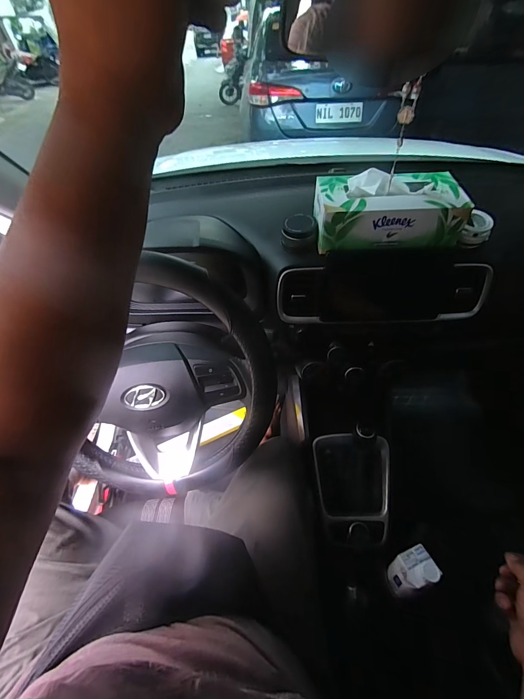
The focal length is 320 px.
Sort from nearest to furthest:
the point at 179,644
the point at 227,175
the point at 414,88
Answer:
the point at 179,644 < the point at 227,175 < the point at 414,88

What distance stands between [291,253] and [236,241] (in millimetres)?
109

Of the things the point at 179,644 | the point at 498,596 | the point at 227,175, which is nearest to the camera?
the point at 179,644

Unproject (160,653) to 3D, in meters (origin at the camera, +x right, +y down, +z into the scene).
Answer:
(-0.092, 0.275, 0.294)

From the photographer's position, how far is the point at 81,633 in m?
0.315

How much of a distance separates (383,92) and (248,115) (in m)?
0.942

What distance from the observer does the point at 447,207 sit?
47.5 centimetres

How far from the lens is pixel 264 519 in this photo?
543 millimetres

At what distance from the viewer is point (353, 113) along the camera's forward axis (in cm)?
221.6

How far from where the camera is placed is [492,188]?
888 millimetres

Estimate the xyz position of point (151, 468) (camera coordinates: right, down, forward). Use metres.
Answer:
(-0.170, 0.182, 0.500)

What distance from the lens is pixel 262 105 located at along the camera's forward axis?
2366 mm

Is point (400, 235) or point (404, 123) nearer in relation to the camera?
point (400, 235)

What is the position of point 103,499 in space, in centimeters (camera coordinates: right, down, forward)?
(-44.9, 42.3, 91.9)

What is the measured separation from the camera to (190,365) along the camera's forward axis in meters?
0.452

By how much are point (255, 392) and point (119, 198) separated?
0.308m

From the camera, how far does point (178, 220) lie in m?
0.616

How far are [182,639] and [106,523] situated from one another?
388 millimetres

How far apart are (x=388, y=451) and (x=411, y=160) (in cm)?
83.6

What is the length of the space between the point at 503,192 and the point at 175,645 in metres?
1.159

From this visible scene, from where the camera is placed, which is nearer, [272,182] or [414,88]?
[272,182]

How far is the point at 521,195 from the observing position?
0.845m

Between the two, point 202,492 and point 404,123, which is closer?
point 202,492
